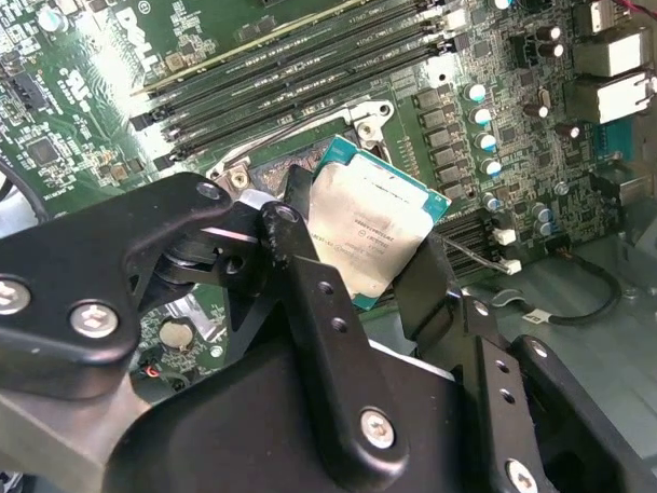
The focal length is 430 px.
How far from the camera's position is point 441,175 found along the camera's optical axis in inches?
8.99

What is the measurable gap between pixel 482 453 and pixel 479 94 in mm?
181

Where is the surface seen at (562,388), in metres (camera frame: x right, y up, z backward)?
(0.056, -0.034, -0.101)

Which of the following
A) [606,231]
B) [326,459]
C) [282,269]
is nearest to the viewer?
[326,459]

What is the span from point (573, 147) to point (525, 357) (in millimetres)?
170

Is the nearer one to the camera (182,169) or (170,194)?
(170,194)

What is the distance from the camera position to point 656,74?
0.19 m

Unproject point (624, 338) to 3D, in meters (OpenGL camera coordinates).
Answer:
(0.136, -0.042, -0.193)

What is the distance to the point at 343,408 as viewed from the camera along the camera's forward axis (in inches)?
2.53

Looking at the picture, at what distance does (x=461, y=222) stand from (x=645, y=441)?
5.09 inches

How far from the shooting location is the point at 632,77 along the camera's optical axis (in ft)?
0.62

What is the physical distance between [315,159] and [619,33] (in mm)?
150

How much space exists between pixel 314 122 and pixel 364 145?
0.091ft

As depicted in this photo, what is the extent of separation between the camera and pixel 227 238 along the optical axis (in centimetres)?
10.6

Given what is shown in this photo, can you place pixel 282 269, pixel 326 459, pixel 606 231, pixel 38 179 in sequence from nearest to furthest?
pixel 326 459, pixel 282 269, pixel 38 179, pixel 606 231

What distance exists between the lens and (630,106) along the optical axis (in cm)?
19.4

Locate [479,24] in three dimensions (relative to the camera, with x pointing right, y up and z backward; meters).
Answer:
(0.073, 0.107, -0.202)

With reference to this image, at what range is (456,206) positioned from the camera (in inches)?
9.55

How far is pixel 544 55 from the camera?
0.667 feet

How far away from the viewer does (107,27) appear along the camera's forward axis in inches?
7.62

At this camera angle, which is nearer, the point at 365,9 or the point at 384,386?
the point at 384,386

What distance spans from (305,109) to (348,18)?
1.80 inches

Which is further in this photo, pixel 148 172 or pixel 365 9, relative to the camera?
pixel 148 172
